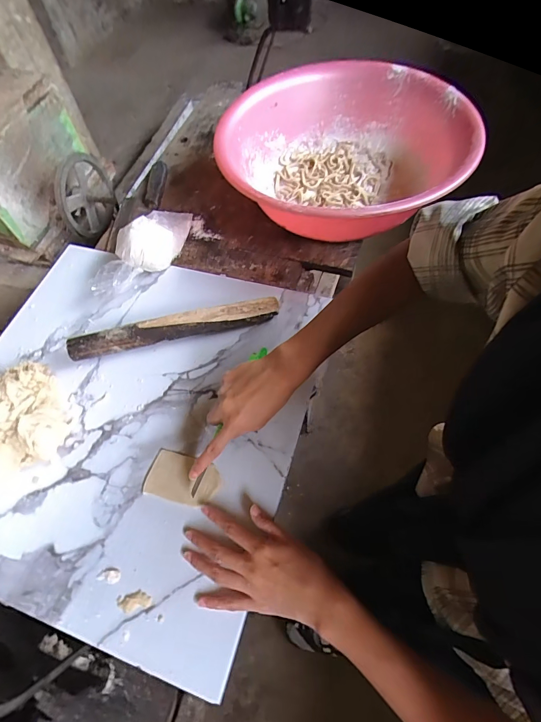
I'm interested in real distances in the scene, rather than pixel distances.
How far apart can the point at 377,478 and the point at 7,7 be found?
2177mm

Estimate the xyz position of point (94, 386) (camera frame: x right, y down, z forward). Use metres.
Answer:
(-0.252, 0.037, 0.515)

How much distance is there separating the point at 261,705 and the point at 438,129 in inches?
55.86

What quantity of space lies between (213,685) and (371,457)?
105.4 centimetres

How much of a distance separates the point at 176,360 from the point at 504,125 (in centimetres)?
86.7

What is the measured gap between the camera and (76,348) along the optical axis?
1.664ft

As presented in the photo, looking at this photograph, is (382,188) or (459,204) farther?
(382,188)

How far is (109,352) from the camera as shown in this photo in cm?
51.9

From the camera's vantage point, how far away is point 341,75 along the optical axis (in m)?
0.679

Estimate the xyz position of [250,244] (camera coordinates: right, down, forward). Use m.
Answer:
(-0.036, -0.205, 0.632)

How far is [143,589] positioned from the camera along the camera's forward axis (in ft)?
1.292

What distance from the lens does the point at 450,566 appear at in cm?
40.1

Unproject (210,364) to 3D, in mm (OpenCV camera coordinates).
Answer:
(-86, 5, 515)

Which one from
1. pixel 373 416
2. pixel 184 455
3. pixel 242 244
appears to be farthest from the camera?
pixel 373 416

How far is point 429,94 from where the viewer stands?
0.636 m

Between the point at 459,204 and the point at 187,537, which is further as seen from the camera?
the point at 187,537

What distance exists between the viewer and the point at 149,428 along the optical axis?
1.567 feet

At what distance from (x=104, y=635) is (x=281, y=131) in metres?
0.834

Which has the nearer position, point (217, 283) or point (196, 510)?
point (196, 510)

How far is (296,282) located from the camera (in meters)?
0.604

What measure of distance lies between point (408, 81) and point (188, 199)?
1.495 feet

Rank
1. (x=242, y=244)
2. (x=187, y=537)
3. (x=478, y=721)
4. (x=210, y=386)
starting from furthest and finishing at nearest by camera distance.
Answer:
1. (x=242, y=244)
2. (x=210, y=386)
3. (x=187, y=537)
4. (x=478, y=721)

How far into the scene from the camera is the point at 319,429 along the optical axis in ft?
4.297
